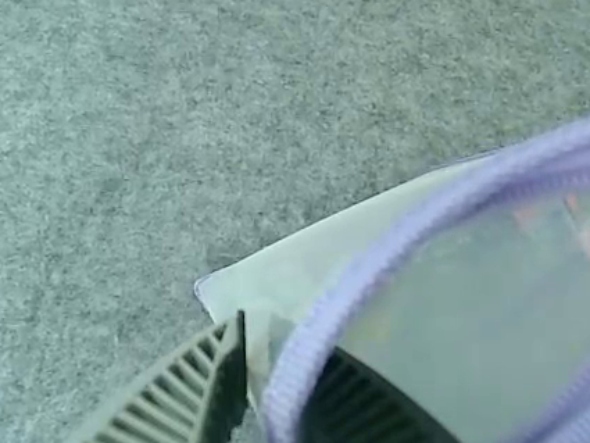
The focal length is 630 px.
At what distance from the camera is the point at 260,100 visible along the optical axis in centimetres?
27.3

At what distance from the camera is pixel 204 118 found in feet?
0.871

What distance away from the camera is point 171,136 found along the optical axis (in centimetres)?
26.0

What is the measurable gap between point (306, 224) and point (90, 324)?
0.306ft

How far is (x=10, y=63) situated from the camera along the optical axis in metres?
0.252

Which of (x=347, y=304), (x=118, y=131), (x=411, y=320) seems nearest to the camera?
(x=347, y=304)

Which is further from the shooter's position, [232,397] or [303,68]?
[303,68]

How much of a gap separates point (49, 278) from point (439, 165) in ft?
0.558

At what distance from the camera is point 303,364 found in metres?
0.110

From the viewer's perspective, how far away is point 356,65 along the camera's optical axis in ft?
0.942

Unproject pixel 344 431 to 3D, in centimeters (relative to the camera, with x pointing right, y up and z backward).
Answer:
(0.8, -3.4, -10.2)

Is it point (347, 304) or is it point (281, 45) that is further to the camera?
point (281, 45)

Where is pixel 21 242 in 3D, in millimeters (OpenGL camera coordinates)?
(-102, -8, -235)

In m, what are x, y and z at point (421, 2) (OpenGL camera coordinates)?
(0.060, 0.104, -0.301)

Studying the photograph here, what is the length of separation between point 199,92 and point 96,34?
1.90 inches

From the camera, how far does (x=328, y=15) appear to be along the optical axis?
289 millimetres

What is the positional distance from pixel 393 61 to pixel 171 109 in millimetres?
105

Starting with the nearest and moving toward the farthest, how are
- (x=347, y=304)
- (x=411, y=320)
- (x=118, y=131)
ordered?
(x=347, y=304)
(x=411, y=320)
(x=118, y=131)

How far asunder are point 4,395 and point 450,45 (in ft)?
0.787

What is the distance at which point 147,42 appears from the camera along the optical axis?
0.267m

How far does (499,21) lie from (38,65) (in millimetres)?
212

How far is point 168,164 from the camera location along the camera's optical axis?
0.842 feet

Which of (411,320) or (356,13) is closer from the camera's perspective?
(411,320)
